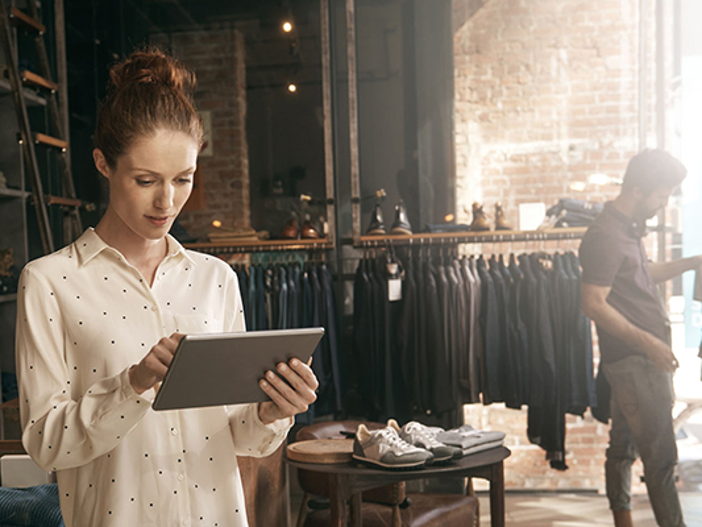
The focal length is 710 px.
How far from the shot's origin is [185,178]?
126 centimetres

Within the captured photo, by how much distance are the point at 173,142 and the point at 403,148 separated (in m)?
3.44

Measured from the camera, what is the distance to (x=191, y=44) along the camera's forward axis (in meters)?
4.70

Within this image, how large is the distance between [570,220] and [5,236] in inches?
131

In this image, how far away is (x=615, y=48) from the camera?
4.11 meters

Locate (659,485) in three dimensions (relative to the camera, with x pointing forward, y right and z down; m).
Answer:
(3.59, 1.55, 1.11)

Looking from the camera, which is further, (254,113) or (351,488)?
(254,113)

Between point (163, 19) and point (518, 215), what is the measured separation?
105 inches

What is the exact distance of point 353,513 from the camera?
2.67 metres

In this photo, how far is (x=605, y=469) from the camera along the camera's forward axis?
399 centimetres

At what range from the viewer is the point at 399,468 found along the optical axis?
2.44 metres

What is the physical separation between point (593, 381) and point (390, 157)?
184 cm

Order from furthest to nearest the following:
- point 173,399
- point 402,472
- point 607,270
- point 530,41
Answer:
point 530,41, point 607,270, point 402,472, point 173,399

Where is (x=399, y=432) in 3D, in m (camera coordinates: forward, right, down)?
(2.70, 0.19, 0.65)

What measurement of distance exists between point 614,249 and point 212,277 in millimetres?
2645

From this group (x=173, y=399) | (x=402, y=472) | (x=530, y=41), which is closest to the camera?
(x=173, y=399)

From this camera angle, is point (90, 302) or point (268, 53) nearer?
point (90, 302)

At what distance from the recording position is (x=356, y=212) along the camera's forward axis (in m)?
4.48

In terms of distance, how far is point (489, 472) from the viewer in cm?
255

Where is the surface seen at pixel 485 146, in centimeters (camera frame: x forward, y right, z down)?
(436, 82, -71)

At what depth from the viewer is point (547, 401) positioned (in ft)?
12.7

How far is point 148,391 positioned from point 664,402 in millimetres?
3024

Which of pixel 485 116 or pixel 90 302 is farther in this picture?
pixel 485 116
